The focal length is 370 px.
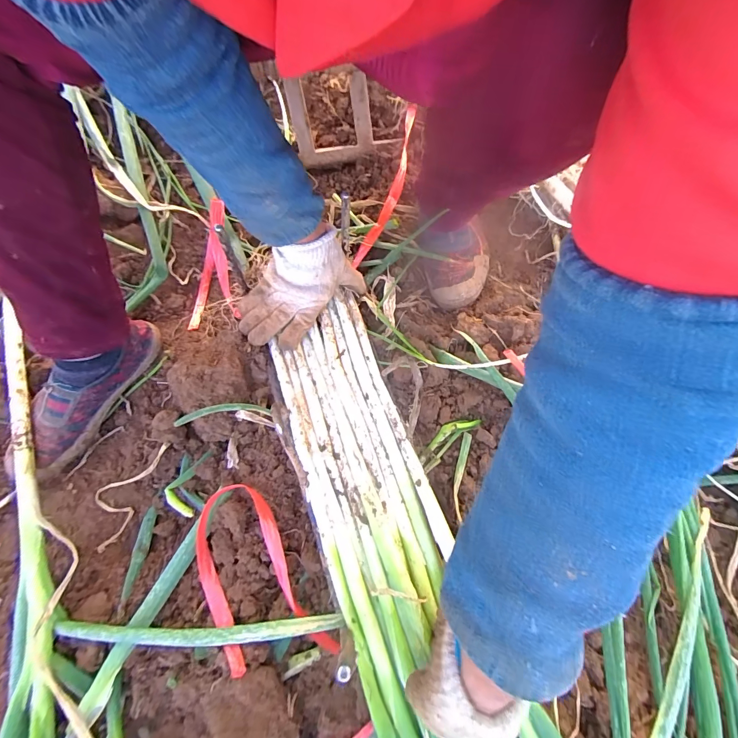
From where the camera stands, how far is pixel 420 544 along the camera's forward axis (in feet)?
1.328

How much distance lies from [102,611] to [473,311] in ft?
1.847

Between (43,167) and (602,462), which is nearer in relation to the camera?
(602,462)

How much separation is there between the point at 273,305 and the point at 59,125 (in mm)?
248

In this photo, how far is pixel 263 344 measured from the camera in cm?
49.0

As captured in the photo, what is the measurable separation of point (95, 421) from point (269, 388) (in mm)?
231

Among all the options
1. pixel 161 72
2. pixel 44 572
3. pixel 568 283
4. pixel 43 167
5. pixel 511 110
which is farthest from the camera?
pixel 44 572

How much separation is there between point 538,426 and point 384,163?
568 mm

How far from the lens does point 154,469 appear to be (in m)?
0.490

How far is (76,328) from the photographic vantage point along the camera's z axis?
0.407 metres

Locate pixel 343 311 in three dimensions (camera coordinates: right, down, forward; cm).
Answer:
(-3.3, -8.1, 50.6)

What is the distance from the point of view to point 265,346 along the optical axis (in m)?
0.491

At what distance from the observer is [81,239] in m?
0.354

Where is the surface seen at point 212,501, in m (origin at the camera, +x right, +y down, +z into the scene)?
(-0.179, 0.152, 0.448)

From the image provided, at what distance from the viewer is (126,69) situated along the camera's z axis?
23.6cm

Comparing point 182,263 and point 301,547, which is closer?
point 301,547

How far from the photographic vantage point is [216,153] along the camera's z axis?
31.3cm

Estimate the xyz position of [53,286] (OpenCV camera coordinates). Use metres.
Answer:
(-0.305, -0.082, 0.371)

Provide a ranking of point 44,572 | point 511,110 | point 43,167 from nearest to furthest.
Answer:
point 511,110 < point 43,167 < point 44,572

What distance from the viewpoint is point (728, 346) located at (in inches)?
4.67

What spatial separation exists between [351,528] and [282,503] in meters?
0.094

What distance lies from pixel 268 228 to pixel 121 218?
307 mm
